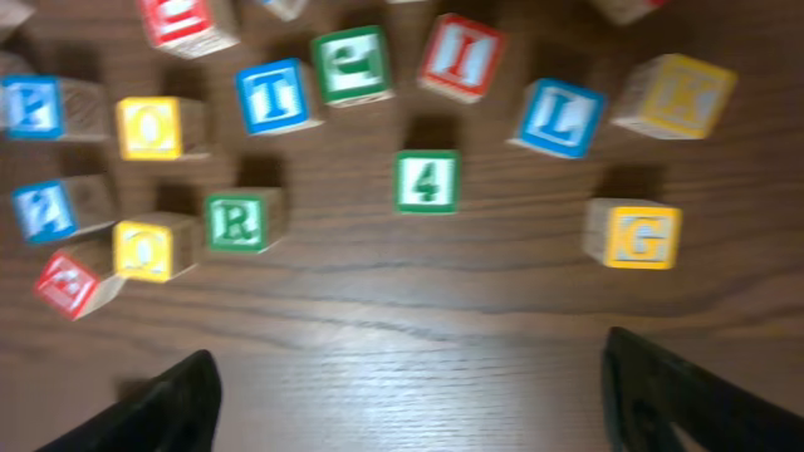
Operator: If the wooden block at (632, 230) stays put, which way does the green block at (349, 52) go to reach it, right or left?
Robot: Right.
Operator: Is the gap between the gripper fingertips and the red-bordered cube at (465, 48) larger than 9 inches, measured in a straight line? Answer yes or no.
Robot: No.
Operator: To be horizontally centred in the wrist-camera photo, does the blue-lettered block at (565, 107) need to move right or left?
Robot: Left.
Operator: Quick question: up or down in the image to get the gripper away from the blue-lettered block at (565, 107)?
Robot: Down.
